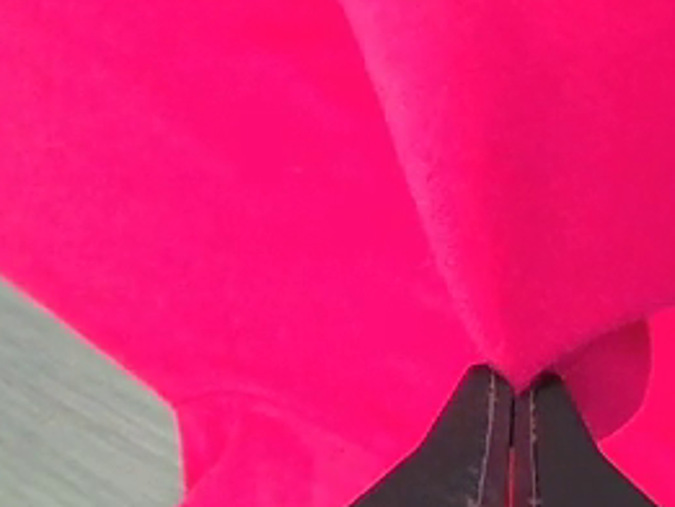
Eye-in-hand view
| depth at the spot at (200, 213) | 40.1 centimetres |
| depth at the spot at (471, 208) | 16.7 centimetres |
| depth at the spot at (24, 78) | 44.6 centimetres |
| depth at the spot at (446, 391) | 34.9 centimetres |
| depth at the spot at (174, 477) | 42.6 centimetres |
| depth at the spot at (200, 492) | 41.3 centimetres |
